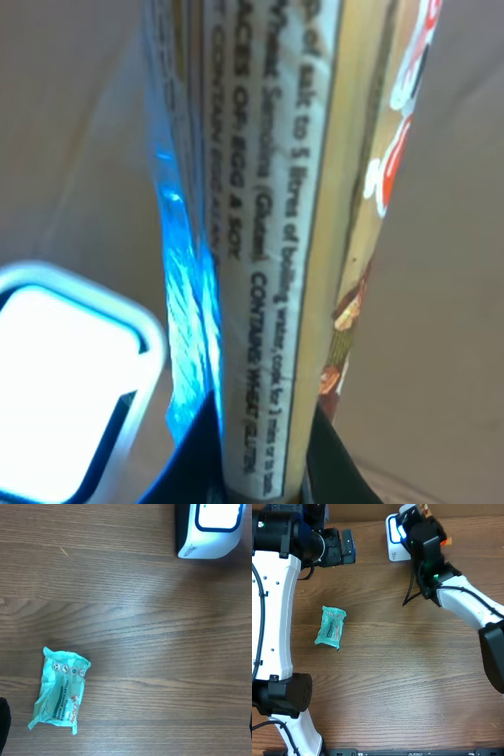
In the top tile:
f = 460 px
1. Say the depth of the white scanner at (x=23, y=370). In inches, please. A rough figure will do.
8 in, roughly.
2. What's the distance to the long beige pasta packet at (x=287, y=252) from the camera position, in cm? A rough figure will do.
Around 5 cm.
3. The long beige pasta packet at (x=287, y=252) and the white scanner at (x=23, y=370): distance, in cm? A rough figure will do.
It comes to 18 cm.
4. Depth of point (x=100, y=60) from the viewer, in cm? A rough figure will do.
It's about 22 cm away.
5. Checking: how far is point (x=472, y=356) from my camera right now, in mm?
283 mm or so.
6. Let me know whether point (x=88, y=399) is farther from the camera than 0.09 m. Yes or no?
yes
